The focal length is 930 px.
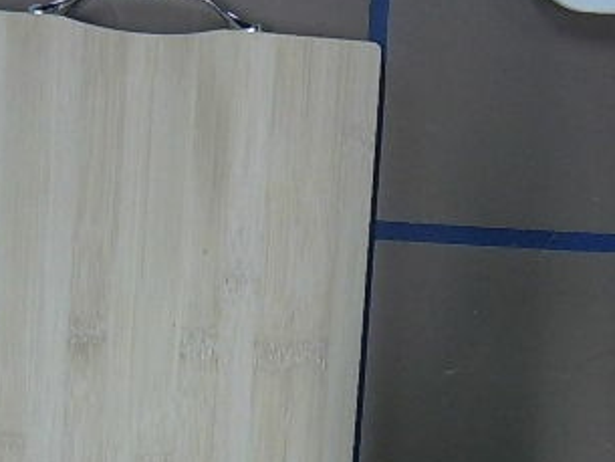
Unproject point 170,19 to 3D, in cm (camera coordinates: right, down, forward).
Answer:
(-7.0, -10.8, 49.6)

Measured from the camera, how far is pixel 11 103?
49.4cm

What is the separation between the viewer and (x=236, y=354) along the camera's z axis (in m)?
0.49

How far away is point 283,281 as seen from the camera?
1.611 ft

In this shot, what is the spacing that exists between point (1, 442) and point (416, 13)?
1.025 feet

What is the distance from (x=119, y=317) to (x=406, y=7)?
21.9cm

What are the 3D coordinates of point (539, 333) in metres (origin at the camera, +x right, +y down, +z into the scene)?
(0.125, 0.055, 0.494)

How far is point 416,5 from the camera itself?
494mm

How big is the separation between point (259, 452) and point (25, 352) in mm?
133

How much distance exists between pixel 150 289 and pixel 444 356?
6.28 inches

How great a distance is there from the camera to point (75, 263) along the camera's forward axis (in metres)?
0.49

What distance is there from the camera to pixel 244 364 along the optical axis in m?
0.49

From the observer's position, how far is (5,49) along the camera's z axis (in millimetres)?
494

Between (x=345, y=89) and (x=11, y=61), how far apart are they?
0.17 m

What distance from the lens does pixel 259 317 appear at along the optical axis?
1.612 ft

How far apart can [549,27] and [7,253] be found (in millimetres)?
305

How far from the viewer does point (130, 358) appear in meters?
0.49

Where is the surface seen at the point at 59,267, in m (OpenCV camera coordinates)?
(-0.128, 0.019, 0.494)
